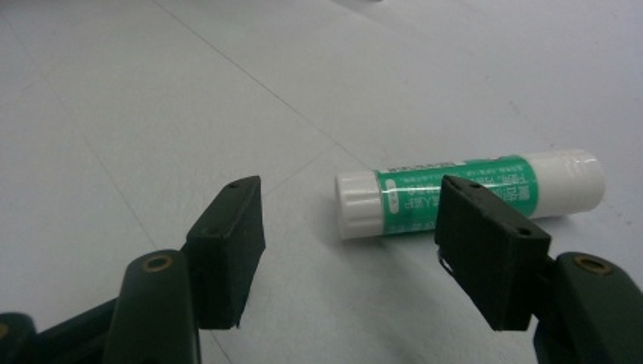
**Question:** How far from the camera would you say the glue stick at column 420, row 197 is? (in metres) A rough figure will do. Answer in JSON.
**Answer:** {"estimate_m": 0.12}

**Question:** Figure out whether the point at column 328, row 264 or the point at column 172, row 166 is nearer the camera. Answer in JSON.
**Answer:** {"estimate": "point at column 328, row 264"}

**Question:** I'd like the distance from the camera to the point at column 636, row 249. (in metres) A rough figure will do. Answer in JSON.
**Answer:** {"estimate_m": 0.13}

